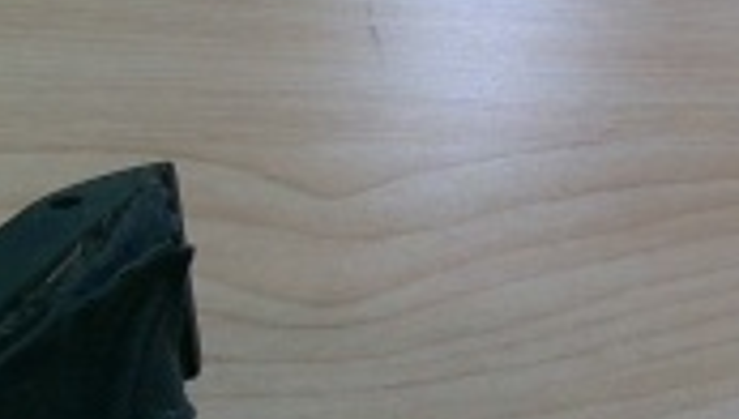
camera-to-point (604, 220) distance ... 17.6 cm
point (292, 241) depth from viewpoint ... 16.6 cm
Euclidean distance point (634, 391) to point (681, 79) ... 9.4 cm
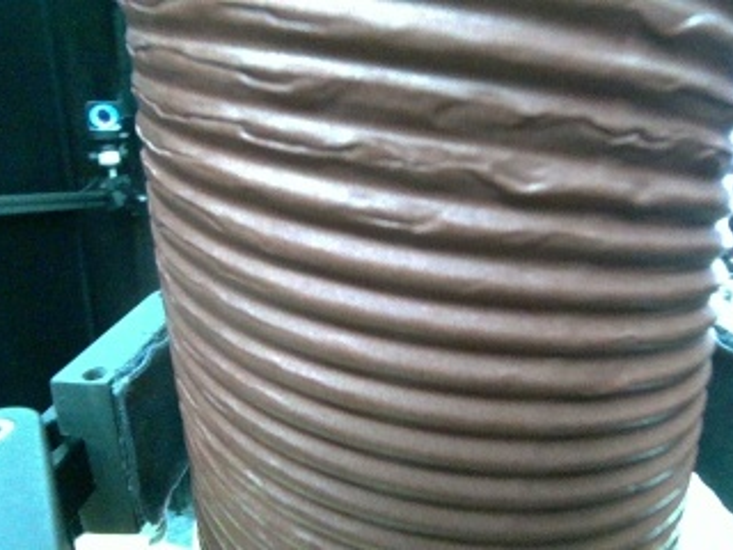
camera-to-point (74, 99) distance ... 121.1 cm
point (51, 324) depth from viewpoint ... 124.2 cm
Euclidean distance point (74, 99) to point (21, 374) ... 66.2 cm
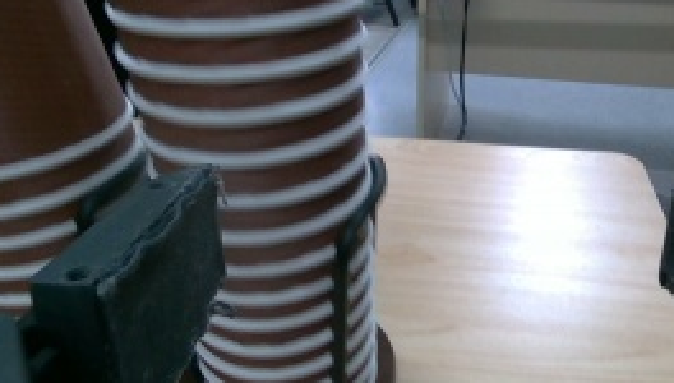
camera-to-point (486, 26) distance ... 157.1 cm
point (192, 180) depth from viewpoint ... 9.4 cm
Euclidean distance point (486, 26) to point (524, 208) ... 127.8 cm
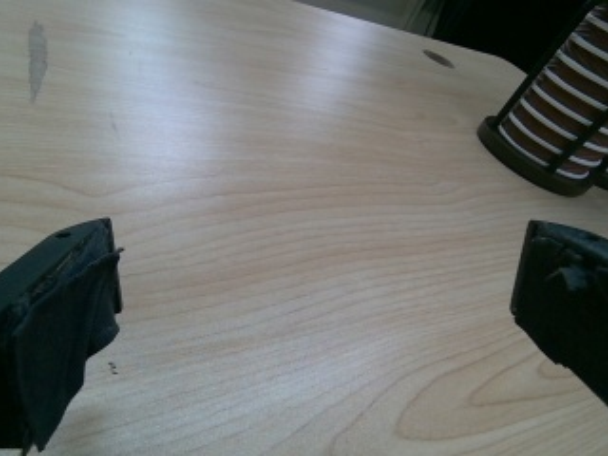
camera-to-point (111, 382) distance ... 11.5 cm
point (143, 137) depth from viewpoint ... 20.1 cm
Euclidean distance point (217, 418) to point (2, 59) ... 21.2 cm
